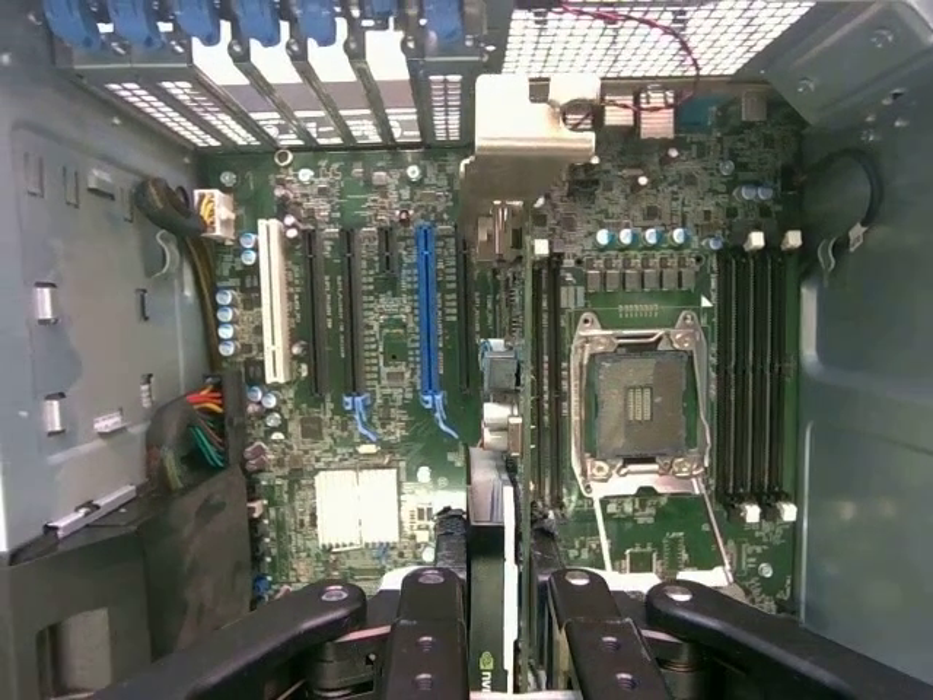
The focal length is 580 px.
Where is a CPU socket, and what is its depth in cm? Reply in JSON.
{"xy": [639, 390], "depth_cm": 31.9}
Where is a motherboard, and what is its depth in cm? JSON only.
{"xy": [633, 334], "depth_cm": 31.5}
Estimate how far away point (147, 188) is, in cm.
24.7
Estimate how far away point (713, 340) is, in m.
0.319
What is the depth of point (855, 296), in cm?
27.9
